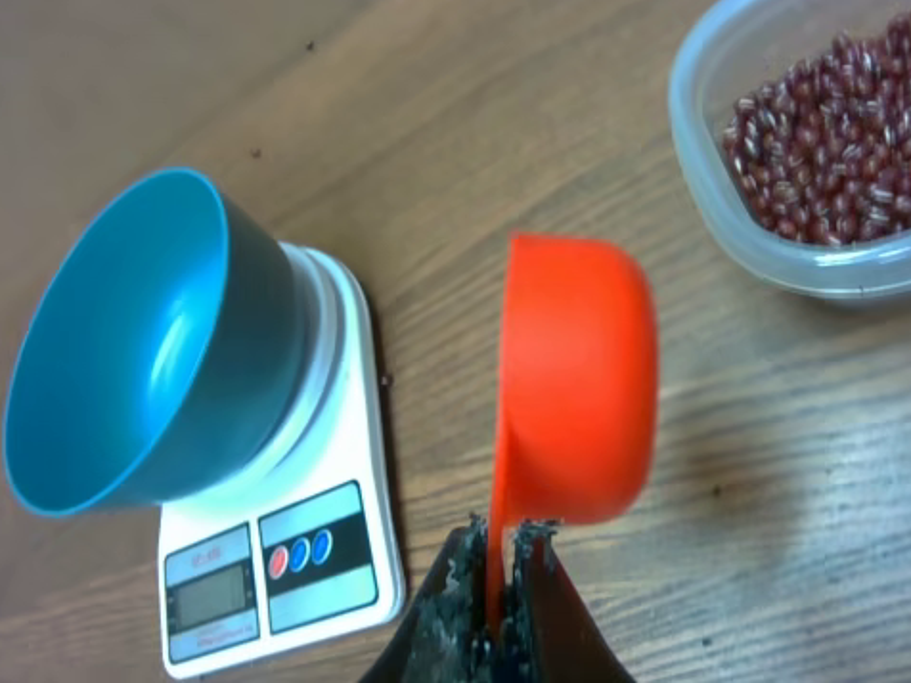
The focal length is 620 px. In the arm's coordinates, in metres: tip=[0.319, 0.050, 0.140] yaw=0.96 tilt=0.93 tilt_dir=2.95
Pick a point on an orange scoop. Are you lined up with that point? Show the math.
Orange scoop: at (577, 379)
Where the gripper would land if lowered straight down: (720, 581)
Gap right in the picture ≈ 0.014 m (measured parallel to the ground, though from here the point appears left of the landing spot)
Gap up in the picture ≈ 0.026 m
Picture right, in the arm's axes = (cos(yaw), sin(yaw)) = (cos(0.96), sin(0.96)) = (0.574, 0.819)
Picture up, in the arm's axes = (-sin(yaw), cos(yaw)) = (-0.819, 0.574)
Move = gap right · picture right + gap up · picture up = 0.014 · (0.574, 0.819) + 0.026 · (-0.819, 0.574) = (-0.013, 0.026) m
Target = tip + move = (0.319, 0.050) + (-0.013, 0.026) = (0.306, 0.076) m
Distance to move = √((-0.013)² + 0.026²) = 0.029 m
Lined up (within 0.02 m)? 0.029 ≥ 0.02, so no
